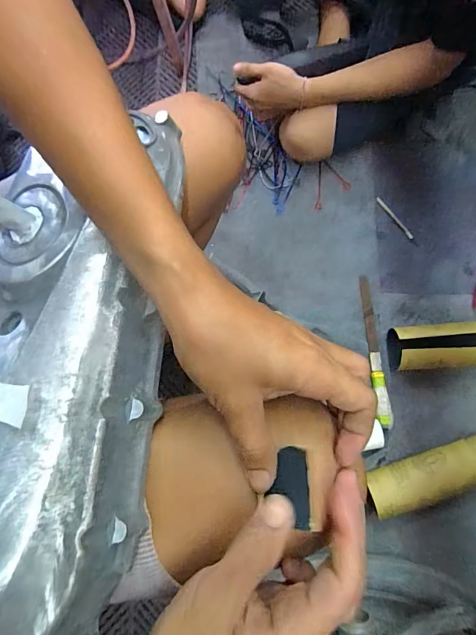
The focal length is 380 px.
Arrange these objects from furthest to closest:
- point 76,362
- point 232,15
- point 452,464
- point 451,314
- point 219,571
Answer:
1. point 232,15
2. point 451,314
3. point 452,464
4. point 76,362
5. point 219,571

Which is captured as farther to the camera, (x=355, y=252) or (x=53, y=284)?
(x=355, y=252)

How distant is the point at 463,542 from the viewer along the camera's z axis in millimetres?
641

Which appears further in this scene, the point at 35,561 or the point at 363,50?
the point at 363,50

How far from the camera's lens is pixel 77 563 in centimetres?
21.3

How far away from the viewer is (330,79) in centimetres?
64.9

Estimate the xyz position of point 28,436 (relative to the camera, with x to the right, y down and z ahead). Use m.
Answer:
(-0.113, 0.064, 0.216)

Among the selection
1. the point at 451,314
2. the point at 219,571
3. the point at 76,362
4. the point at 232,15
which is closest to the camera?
the point at 219,571

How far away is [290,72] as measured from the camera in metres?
0.647

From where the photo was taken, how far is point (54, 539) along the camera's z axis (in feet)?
0.702

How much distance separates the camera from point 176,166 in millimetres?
315

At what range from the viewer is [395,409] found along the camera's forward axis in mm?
718

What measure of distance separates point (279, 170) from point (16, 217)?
68.0 centimetres

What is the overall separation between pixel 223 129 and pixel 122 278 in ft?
0.642

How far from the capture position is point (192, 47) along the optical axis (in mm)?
924

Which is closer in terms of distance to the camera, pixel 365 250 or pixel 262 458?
pixel 262 458

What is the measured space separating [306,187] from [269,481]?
0.715 metres

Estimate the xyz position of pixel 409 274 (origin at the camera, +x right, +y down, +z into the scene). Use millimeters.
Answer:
(360, -91, 756)

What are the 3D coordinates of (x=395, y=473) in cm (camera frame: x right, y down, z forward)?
(27.8, 27.3, 64.5)

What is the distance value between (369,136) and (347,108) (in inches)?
3.02

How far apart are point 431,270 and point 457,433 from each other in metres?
0.328

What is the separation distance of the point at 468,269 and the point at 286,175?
0.438 m

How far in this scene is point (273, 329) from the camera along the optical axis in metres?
0.203
